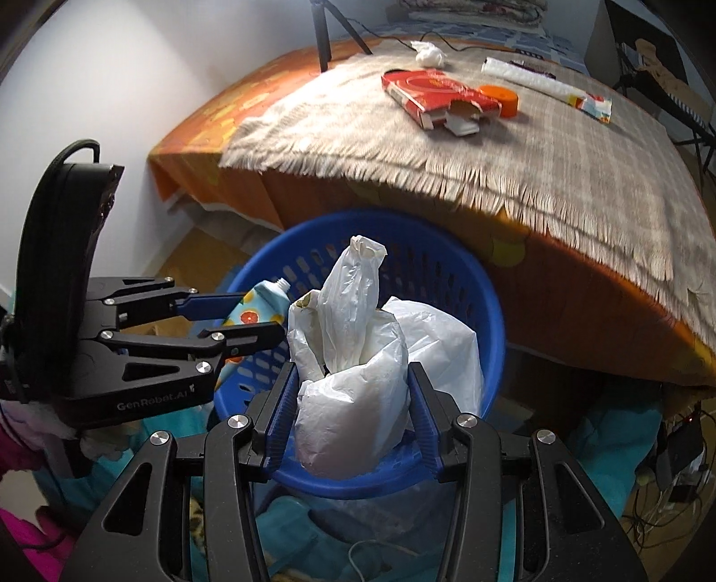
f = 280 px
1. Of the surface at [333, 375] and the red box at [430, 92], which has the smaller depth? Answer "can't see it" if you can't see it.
surface at [333, 375]
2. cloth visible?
Yes.
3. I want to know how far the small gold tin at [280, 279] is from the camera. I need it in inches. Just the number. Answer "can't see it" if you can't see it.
can't see it
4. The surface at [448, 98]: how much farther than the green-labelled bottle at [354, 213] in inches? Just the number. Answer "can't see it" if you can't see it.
can't see it
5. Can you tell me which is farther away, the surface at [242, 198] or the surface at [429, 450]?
surface at [242, 198]
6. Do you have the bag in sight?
Yes.
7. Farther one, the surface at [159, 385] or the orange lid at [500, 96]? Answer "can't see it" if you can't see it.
orange lid at [500, 96]
